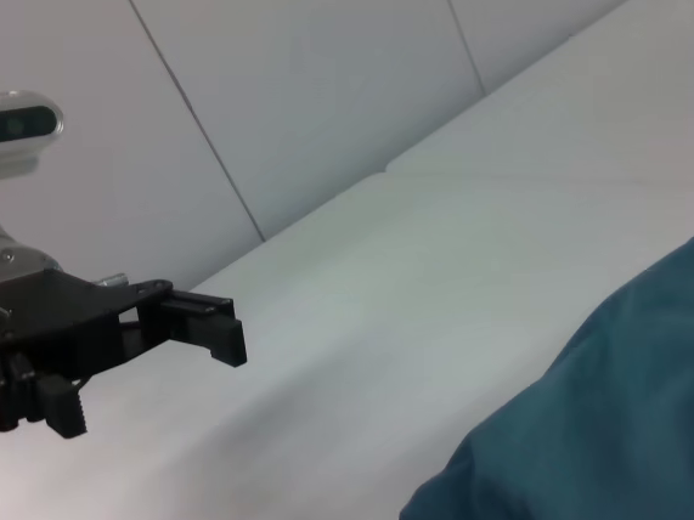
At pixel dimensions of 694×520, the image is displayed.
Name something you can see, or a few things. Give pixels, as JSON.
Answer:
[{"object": "blue shirt", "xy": [603, 434]}]

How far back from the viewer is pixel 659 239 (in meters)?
0.506

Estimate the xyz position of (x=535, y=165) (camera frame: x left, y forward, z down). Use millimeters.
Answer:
(-185, 724, -92)

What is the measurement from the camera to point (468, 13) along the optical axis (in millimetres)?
1032

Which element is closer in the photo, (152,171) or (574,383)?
(574,383)

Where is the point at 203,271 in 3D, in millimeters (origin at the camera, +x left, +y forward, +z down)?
(182, 934, 15)

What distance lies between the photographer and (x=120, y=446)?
1.985 feet

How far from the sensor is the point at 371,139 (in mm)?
1002

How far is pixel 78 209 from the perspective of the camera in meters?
0.854

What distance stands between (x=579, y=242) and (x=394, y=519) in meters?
0.268

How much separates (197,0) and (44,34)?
0.582 feet

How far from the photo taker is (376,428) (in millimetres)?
461

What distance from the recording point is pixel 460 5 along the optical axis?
102.4cm

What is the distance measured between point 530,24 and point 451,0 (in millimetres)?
141

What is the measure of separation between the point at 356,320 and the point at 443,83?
1.760 feet

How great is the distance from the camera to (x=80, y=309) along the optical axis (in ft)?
1.241

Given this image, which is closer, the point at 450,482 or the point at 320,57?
the point at 450,482

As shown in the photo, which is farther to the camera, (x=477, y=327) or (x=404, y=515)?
(x=477, y=327)
